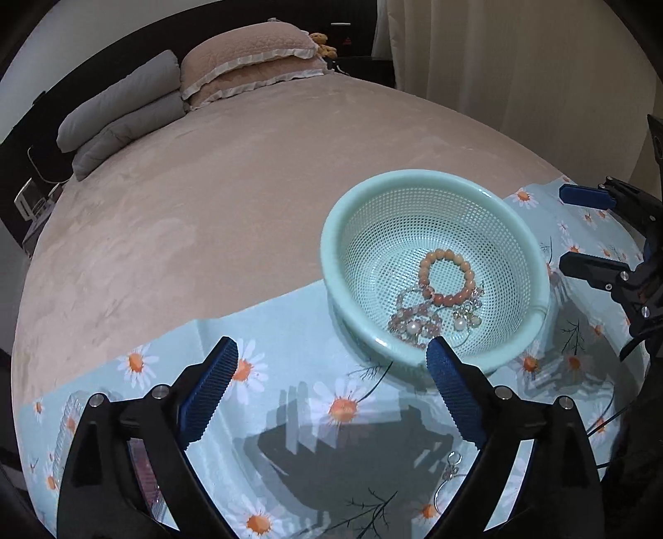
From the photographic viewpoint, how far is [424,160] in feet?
1.33

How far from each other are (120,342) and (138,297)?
65 mm

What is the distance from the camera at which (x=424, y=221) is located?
0.929 ft

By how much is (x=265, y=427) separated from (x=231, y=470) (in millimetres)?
54

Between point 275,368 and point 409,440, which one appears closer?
point 409,440

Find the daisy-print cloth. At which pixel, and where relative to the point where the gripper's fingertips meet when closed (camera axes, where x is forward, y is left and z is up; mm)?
[344, 406], offset (60, -12, -78)

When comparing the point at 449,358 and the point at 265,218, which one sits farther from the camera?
the point at 265,218

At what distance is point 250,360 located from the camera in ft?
0.70

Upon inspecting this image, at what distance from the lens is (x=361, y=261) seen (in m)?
0.27

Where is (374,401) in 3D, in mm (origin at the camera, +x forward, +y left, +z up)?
(192, -37, -110)

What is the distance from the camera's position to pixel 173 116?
77.3 cm

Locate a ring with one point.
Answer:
(450, 477)

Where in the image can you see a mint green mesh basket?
[332, 253]

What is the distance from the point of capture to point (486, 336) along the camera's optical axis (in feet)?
0.69

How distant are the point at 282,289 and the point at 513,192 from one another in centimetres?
40.8

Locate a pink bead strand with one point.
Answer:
(414, 323)

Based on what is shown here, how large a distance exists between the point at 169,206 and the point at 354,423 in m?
0.43

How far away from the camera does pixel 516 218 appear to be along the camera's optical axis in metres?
0.20

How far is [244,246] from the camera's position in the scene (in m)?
0.30

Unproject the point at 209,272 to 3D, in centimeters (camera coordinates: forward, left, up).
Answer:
(27.6, 14.2, -0.2)

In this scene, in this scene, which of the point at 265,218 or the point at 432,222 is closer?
the point at 432,222

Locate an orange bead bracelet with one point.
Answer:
(448, 275)
